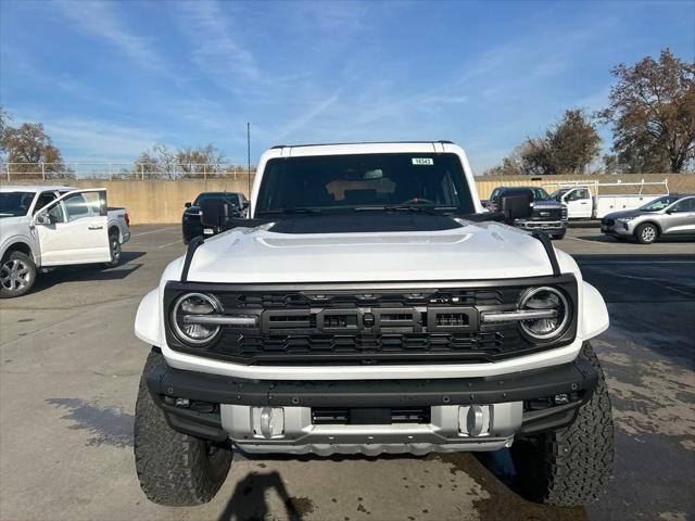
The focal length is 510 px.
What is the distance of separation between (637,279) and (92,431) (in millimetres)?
8940

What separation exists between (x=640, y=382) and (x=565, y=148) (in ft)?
150

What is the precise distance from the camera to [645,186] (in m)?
30.5

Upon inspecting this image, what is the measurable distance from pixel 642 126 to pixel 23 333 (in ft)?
153

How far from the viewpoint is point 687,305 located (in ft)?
23.1

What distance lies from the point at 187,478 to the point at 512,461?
1865 mm

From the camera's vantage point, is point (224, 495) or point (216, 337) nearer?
point (216, 337)

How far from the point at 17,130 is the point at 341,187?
54256mm

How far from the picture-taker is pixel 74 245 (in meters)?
9.62

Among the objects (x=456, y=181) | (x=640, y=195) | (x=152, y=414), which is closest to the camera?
(x=152, y=414)

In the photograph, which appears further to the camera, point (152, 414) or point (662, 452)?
point (662, 452)

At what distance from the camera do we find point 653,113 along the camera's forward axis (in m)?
41.4

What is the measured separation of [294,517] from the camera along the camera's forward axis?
2607mm

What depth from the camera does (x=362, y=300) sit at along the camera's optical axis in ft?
6.95

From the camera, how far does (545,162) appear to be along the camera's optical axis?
1857 inches

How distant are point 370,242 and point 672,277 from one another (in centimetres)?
907

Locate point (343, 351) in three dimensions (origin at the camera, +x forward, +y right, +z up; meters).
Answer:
(2.12, -0.02, -0.37)

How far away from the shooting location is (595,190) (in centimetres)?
2492

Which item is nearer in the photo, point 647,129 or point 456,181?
point 456,181

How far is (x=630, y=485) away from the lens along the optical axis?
2.80m

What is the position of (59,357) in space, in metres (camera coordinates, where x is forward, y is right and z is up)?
(5.29, -2.97, -1.00)

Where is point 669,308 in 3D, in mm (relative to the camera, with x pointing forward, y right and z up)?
(6867, 4308, -647)

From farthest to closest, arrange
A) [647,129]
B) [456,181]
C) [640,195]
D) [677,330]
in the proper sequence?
[647,129], [640,195], [677,330], [456,181]
